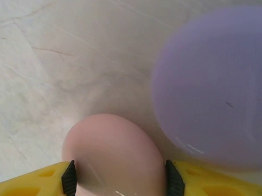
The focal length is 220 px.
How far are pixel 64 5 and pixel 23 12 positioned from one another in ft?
0.084

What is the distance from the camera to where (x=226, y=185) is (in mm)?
71

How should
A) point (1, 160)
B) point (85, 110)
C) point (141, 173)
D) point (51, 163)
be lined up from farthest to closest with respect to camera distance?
point (1, 160) → point (51, 163) → point (85, 110) → point (141, 173)

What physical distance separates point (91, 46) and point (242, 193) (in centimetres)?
7.6

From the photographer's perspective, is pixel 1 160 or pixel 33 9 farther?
pixel 1 160

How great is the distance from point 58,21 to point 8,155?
103mm

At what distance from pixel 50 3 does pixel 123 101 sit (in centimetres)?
5.5

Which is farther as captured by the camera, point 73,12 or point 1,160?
point 1,160

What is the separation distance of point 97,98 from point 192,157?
0.157ft

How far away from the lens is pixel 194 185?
0.070 metres

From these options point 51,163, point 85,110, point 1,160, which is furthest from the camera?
point 1,160

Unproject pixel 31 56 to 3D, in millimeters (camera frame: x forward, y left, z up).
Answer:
(111, 52, 22)

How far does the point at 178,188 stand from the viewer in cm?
7.6

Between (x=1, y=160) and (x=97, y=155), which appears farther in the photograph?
(x=1, y=160)

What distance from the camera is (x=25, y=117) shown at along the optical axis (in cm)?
12.9

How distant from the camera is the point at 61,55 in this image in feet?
0.339

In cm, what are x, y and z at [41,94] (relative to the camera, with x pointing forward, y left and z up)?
(11.7, 4.8, 0.2)

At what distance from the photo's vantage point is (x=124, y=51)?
9.0cm

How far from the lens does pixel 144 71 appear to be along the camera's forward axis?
0.295ft

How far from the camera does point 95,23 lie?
0.091 m

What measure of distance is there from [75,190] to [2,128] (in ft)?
0.266

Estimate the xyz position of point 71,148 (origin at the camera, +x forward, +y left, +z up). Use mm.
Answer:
(98, 27, -22)

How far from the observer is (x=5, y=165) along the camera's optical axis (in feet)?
0.505
